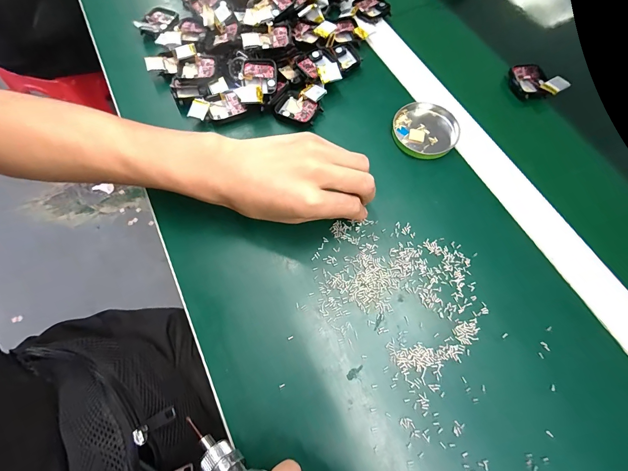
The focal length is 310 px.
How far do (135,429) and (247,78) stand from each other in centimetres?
34.2

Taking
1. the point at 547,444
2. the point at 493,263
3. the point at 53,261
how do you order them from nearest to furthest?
the point at 547,444 < the point at 493,263 < the point at 53,261

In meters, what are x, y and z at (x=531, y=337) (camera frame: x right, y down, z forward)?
(0.173, 0.081, 0.247)

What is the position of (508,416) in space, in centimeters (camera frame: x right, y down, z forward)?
(14.2, 13.2, 22.7)

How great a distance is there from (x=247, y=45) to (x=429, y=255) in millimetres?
286

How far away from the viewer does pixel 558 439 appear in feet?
0.72

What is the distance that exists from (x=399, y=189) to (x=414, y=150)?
0.05 metres

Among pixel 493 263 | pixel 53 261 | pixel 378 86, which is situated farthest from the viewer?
pixel 53 261

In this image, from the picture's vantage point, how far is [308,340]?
0.25 m

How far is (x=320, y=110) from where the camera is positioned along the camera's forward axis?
33.0cm

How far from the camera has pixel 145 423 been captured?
0.871 ft

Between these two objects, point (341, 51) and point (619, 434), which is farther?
point (341, 51)

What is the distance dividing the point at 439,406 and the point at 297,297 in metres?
0.13

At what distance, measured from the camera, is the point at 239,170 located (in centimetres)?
23.3

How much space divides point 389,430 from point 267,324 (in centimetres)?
11.8

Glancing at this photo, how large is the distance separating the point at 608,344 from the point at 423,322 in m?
0.14

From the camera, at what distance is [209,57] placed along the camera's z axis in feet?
1.12

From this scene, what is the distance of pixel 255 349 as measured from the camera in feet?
0.81

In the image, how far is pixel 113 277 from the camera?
3.378 feet

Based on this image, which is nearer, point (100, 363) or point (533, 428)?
point (533, 428)

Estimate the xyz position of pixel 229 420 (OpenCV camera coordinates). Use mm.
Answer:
(-61, 135, 227)

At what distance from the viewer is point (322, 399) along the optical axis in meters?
0.23

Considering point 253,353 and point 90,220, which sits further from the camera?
point 90,220
